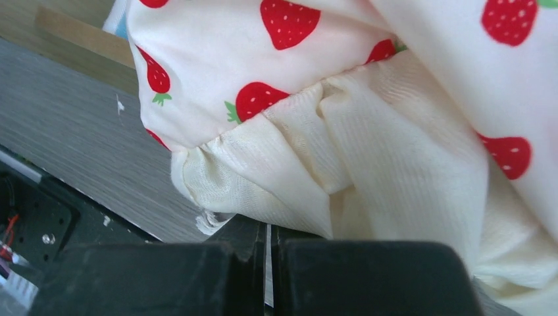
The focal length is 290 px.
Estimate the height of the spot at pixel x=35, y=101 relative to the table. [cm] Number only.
0.0

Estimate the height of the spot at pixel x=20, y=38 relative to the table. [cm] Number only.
12.5

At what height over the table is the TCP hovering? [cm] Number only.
9.2

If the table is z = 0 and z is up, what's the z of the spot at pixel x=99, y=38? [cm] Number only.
12.3

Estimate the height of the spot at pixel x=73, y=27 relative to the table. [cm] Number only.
12.3

